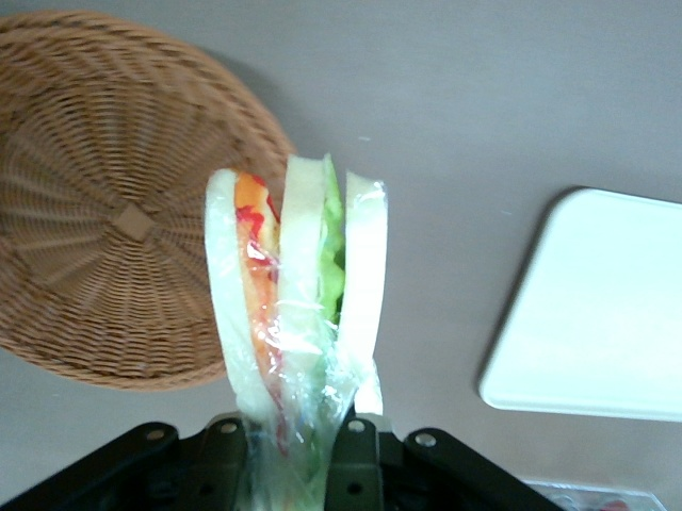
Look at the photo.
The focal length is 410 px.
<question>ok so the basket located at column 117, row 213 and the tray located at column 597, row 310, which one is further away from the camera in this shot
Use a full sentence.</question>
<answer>Looking at the basket located at column 117, row 213 and the tray located at column 597, row 310, the one further back is the tray.</answer>
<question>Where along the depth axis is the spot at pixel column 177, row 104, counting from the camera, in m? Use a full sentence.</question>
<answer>In camera coordinates, the spot at pixel column 177, row 104 has a depth of 0.305 m.</answer>
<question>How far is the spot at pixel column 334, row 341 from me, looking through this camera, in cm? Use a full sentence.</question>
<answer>The spot at pixel column 334, row 341 has a depth from the camera of 11.6 cm.</answer>
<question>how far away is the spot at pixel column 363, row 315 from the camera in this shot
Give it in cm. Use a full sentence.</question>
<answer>Relative to the camera, the spot at pixel column 363, row 315 sits at a depth of 11.5 cm.</answer>
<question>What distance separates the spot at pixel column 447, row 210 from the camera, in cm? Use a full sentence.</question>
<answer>Relative to the camera, the spot at pixel column 447, row 210 sits at a depth of 37.7 cm.</answer>
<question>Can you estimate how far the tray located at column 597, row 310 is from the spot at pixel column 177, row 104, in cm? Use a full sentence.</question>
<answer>Taking depth into account, the spot at pixel column 177, row 104 and the tray located at column 597, row 310 are 45.0 cm apart.</answer>
